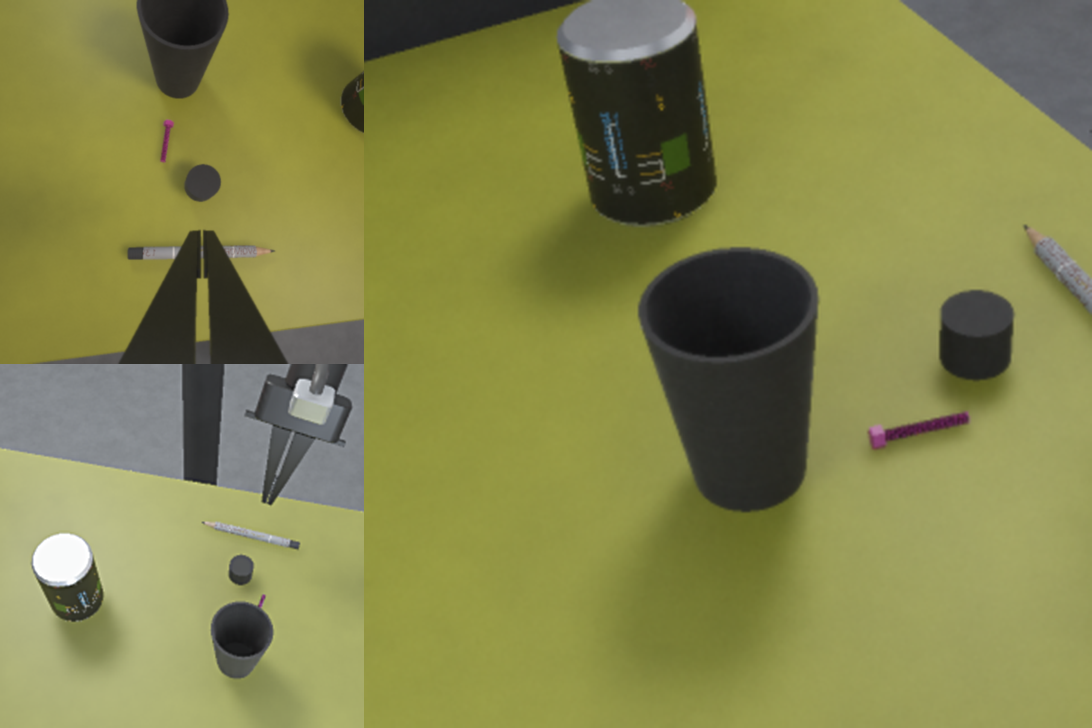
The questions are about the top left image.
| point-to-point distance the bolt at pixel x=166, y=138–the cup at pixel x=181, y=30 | 4.3 inches |
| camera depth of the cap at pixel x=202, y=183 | 9.9 inches |
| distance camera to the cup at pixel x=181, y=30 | 10.4 inches |
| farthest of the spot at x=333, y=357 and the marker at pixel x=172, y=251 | the spot at x=333, y=357 |
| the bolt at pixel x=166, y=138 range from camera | 11.0 inches |
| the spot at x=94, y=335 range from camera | 9.8 inches |
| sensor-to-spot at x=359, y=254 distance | 10.9 inches |
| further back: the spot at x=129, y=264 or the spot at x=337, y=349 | the spot at x=337, y=349 |
